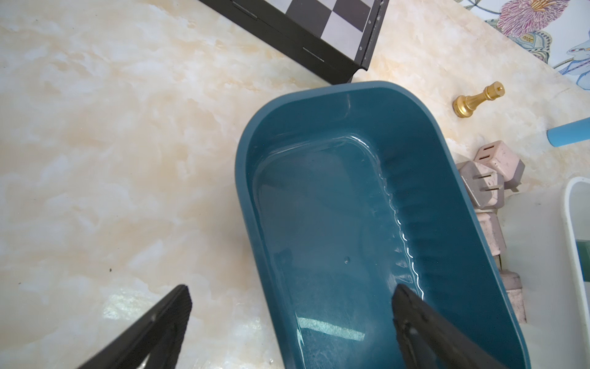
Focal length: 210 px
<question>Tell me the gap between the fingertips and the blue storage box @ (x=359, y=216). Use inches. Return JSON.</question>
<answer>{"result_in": 4.7}</answer>
